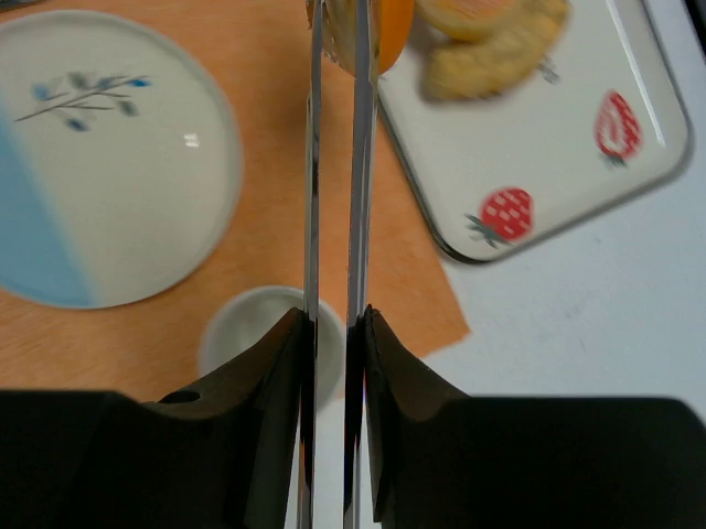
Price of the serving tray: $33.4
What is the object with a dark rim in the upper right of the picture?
It is a white tray with a dark rim.

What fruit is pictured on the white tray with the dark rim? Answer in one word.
Strawberries

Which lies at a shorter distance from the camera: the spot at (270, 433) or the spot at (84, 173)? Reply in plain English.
The closer one is the spot at (270, 433).

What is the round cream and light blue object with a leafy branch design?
A plate

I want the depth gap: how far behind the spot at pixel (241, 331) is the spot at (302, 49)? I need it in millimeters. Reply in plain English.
That's about 86 mm.

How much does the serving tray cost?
The serving tray costs $33.4.

